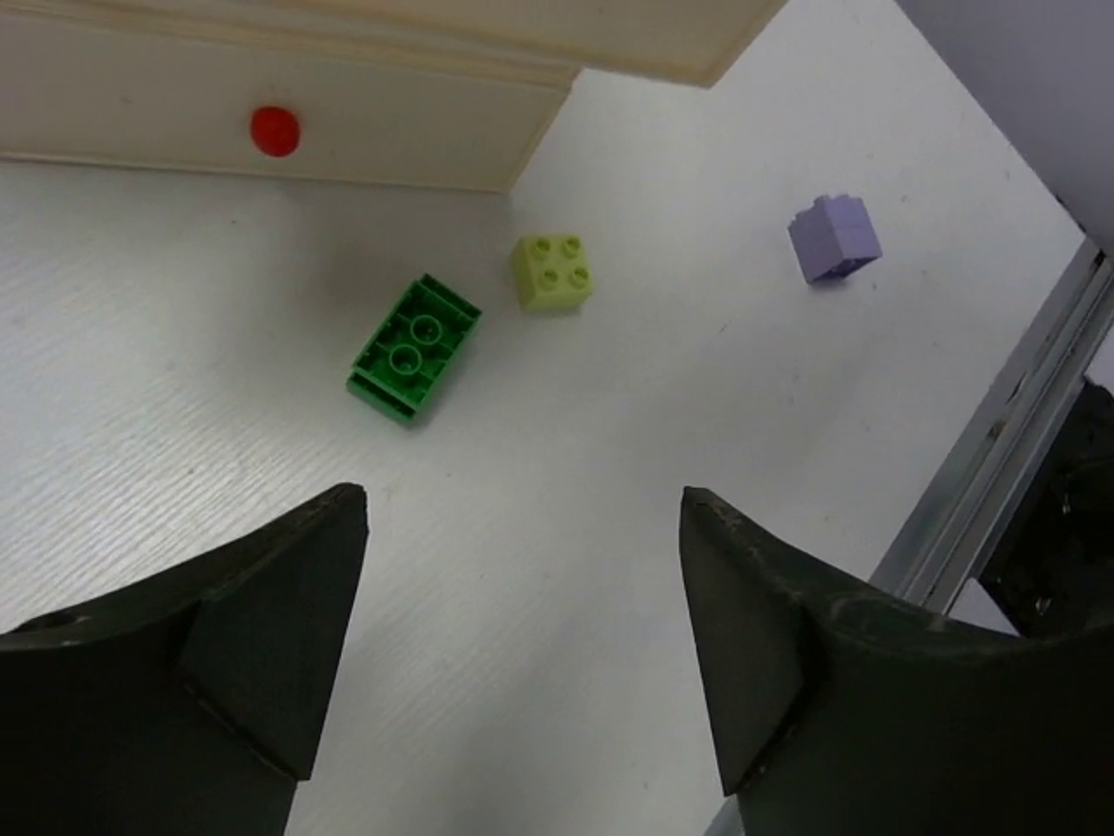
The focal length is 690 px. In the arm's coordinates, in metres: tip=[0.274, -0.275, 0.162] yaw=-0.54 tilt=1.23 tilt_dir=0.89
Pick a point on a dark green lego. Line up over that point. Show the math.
Dark green lego: at (404, 361)
Going straight down, the gripper lands at: (397, 572)
Offset right in the picture ≈ -0.006 m
Offset up in the picture ≈ 0.085 m
Picture right, in the arm's axes = (cos(yaw), sin(yaw)) = (cos(-0.54), sin(-0.54)) = (0.858, -0.514)
Picture up, in the arm's axes = (-sin(yaw), cos(yaw)) = (0.514, 0.858)
Move = offset right × picture right + offset up × picture up = -0.006 × (0.858, -0.514) + 0.085 × (0.514, 0.858) = (0.039, 0.076) m
Target = tip + move = (0.274, -0.275) + (0.039, 0.076) = (0.313, -0.199) m
Length of the move = √(0.039² + 0.076²) = 0.085 m
Lined up to begin with (within 0.02 m)? 0.085 ≥ 0.02, so no
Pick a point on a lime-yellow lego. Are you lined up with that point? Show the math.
Lime-yellow lego: at (550, 269)
Going straight down, the gripper lands at: (397, 572)
Offset right in the picture ≈ 0.058 m
Offset up in the picture ≈ 0.140 m
Picture right, in the arm's axes = (cos(yaw), sin(yaw)) = (cos(-0.54), sin(-0.54)) = (0.858, -0.514)
Picture up, in the arm's axes = (-sin(yaw), cos(yaw)) = (0.514, 0.858)
Move = offset right × picture right + offset up × picture up = 0.058 × (0.858, -0.514) + 0.140 × (0.514, 0.858) = (0.122, 0.090) m
Target = tip + move = (0.274, -0.275) + (0.122, 0.090) = (0.396, -0.185) m
Length of the move = √(0.122² + 0.090²) = 0.152 m
Lined up (within 0.02 m)? 0.152 ≥ 0.02, so no
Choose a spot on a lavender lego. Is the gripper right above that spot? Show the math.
Lavender lego: at (832, 235)
Going straight down, the gripper lands at: (397, 572)
Offset right in the picture ≈ 0.229 m
Offset up in the picture ≈ 0.194 m
Picture right, in the arm's axes = (cos(yaw), sin(yaw)) = (cos(-0.54), sin(-0.54)) = (0.858, -0.514)
Picture up, in the arm's axes = (-sin(yaw), cos(yaw)) = (0.514, 0.858)
Move = offset right × picture right + offset up × picture up = 0.229 × (0.858, -0.514) + 0.194 × (0.514, 0.858) = (0.296, 0.049) m
Target = tip + move = (0.274, -0.275) + (0.296, 0.049) = (0.570, -0.226) m
Length of the move = √(0.296² + 0.049²) = 0.300 m
Lined up (within 0.02 m)? 0.300 ≥ 0.02, so no
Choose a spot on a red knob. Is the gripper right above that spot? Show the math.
Red knob: at (275, 131)
Going straight down, the gripper lands at: (397, 572)
Offset right in the picture ≈ -0.068 m
Offset up in the picture ≈ 0.163 m
Picture right, in the arm's axes = (cos(yaw), sin(yaw)) = (cos(-0.54), sin(-0.54)) = (0.858, -0.514)
Picture up, in the arm's axes = (-sin(yaw), cos(yaw)) = (0.514, 0.858)
Move = offset right × picture right + offset up × picture up = -0.068 × (0.858, -0.514) + 0.163 × (0.514, 0.858) = (0.025, 0.175) m
Target = tip + move = (0.274, -0.275) + (0.025, 0.175) = (0.299, -0.100) m
Length of the move = √(0.025² + 0.175²) = 0.177 m
Lined up (within 0.02 m)? 0.177 ≥ 0.02, so no
